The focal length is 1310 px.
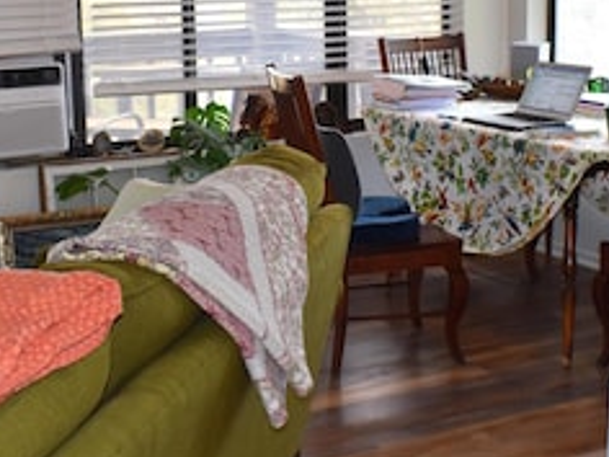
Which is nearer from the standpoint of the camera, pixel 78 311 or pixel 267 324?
pixel 78 311

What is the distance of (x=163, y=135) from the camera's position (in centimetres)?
544

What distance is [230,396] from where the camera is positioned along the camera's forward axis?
2.37 m

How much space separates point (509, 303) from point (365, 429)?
1.46m

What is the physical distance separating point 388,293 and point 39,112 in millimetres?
1548

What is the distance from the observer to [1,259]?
5072 mm

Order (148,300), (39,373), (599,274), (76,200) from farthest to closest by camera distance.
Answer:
(76,200) > (599,274) > (148,300) > (39,373)

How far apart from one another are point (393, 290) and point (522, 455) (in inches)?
67.8

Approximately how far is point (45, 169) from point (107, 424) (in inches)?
134

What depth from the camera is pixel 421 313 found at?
4686 millimetres

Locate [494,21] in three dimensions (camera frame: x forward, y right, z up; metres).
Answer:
(6.16, 0.90, 0.98)

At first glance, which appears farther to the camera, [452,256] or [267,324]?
[452,256]

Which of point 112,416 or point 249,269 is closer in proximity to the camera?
point 112,416

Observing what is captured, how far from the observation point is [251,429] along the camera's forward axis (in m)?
2.61

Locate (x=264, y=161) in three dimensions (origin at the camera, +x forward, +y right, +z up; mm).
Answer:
(3065, -93, 157)

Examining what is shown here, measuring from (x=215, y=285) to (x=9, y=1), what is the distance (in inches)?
122

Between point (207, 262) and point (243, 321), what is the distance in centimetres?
13

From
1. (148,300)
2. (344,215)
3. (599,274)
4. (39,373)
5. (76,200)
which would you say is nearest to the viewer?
(39,373)

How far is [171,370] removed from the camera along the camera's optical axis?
2.07m

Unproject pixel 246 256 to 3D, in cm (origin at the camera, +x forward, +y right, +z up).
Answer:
(240, -11, -5)

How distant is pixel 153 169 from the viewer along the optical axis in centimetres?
539

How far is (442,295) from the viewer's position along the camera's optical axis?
532 centimetres

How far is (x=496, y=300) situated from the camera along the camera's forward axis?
524 centimetres
